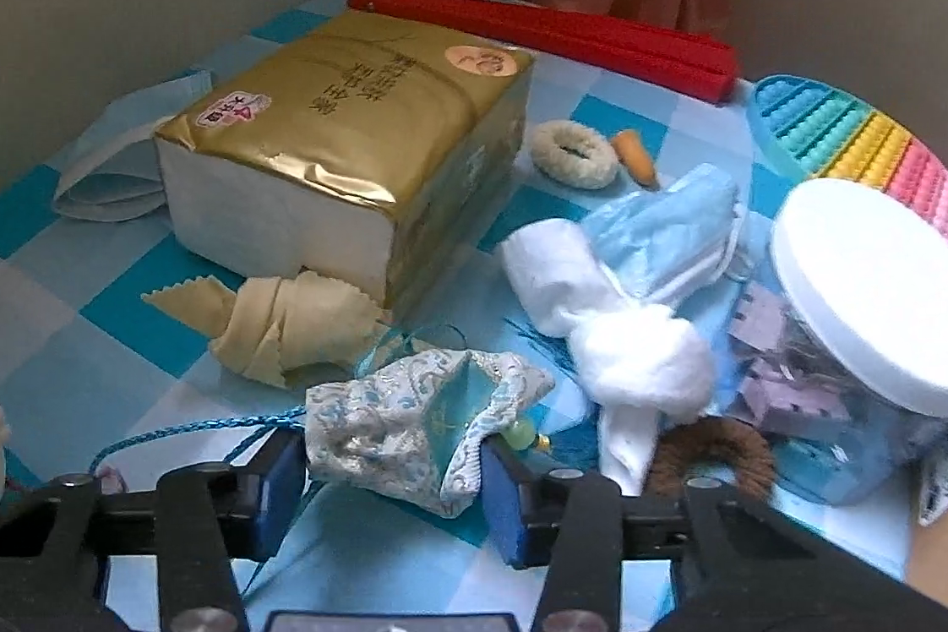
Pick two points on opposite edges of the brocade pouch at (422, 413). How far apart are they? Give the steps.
Real size: about 3.8 cm
Edges: (398, 500), (442, 348)
Apparent size = sqrt((442 - 398)^2 + (500 - 348)^2) = 158 px
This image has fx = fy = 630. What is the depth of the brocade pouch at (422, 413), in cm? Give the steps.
Depth = focal length * real size / apparent size = 630 * 3.8 / 158 = 15.2 cm
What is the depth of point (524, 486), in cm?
10.0
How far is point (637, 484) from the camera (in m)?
0.173
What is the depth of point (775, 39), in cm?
90.2
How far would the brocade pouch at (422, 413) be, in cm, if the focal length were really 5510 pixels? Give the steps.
Depth = focal length * real size / apparent size = 5510 * 3.8 / 158 = 132.5 cm
